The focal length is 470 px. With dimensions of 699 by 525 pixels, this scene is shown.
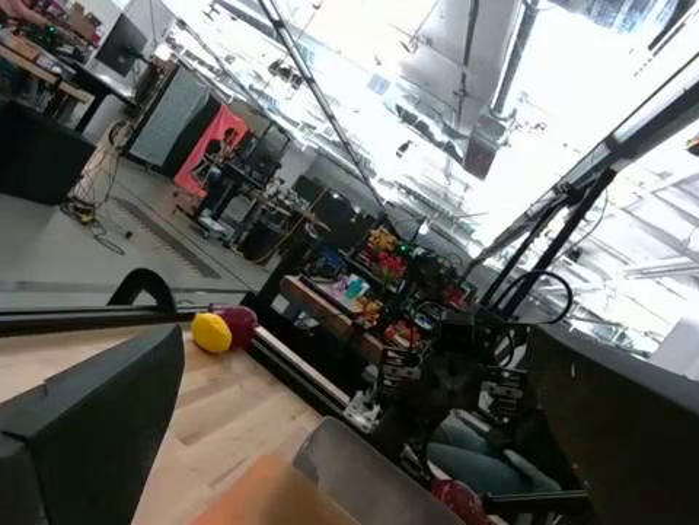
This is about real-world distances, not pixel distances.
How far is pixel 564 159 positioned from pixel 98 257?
4183 millimetres

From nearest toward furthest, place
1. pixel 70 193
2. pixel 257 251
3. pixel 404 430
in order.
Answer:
pixel 404 430 → pixel 70 193 → pixel 257 251

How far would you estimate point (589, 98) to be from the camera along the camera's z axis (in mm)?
3796

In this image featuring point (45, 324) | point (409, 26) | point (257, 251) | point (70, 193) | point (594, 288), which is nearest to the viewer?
point (45, 324)

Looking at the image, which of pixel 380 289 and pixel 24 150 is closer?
pixel 380 289

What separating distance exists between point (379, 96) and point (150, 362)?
5.709 meters

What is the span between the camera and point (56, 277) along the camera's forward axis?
2549mm

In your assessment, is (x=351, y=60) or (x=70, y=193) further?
(x=351, y=60)

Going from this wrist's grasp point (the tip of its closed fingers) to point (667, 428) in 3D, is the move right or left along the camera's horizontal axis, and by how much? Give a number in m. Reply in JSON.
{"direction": "right", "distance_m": 0.044}

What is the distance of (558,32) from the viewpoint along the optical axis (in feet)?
11.379

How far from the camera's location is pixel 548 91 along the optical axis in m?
4.018

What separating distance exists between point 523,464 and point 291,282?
1245 millimetres

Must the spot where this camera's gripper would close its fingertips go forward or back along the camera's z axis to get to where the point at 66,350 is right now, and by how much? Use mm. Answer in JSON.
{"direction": "forward", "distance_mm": 346}

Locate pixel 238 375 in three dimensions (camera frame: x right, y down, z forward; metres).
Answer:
(-0.165, 0.166, 0.684)

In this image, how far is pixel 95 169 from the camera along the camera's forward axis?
4515 millimetres

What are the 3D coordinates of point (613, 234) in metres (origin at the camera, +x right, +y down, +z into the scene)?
(2.725, -0.294, 5.059)

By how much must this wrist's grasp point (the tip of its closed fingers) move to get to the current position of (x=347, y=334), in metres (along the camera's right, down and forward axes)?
(-0.015, 0.259, 1.722)

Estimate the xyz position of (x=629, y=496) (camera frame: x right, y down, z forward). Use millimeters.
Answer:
(46, 38, 80)

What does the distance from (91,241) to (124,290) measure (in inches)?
122.80

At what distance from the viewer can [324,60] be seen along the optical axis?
5.469 m

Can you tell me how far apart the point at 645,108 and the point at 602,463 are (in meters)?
2.774

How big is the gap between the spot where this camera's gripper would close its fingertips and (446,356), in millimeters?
517

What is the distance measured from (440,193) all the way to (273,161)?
2.033 meters

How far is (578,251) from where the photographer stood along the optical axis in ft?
17.244

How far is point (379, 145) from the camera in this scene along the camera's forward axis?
18.317ft

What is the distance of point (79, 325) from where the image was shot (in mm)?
502
